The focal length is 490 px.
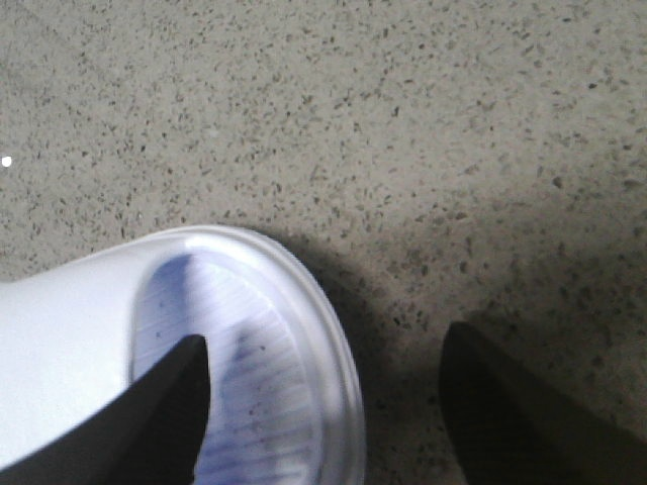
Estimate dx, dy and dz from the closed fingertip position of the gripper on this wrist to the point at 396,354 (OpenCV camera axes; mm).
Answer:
(18, 1, 17)

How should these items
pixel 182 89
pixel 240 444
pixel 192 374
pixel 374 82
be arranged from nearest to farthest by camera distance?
pixel 192 374, pixel 240 444, pixel 374 82, pixel 182 89

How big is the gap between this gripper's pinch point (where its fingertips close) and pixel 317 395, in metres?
0.009

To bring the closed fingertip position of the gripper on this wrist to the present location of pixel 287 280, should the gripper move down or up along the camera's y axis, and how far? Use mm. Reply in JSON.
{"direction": "up", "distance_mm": 20}

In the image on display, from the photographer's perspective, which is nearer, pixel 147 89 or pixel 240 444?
pixel 240 444

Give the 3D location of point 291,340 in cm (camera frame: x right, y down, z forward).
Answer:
(-0.9, 2.6, 11.8)

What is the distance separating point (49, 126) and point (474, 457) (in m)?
0.22

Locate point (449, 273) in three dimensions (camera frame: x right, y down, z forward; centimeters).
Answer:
(3.3, 1.1, 13.6)

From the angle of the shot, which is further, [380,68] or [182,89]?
[182,89]

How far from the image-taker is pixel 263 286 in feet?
0.41

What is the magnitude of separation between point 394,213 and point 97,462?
10.2 cm

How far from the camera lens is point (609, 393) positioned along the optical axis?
0.11 metres

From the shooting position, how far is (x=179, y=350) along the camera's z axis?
0.10m

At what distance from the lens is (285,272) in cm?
12.4

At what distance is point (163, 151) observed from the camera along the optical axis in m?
0.19

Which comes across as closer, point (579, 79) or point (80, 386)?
point (80, 386)

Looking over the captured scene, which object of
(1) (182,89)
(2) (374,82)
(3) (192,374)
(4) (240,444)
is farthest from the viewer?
(1) (182,89)

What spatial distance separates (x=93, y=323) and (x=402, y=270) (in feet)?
0.27

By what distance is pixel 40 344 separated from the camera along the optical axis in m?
0.12

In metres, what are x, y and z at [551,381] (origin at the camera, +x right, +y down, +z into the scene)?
(0.053, 0.035, 0.118)

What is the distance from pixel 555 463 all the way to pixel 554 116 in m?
0.10

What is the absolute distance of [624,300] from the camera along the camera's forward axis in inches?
4.66

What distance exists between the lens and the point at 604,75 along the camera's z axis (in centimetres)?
13.8

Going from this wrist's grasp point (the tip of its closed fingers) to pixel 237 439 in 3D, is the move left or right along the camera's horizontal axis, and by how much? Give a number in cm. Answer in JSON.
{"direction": "left", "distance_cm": 2.3}

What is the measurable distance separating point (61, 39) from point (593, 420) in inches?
10.61

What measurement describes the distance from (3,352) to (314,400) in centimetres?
7.8

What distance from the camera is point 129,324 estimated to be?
4.77 inches
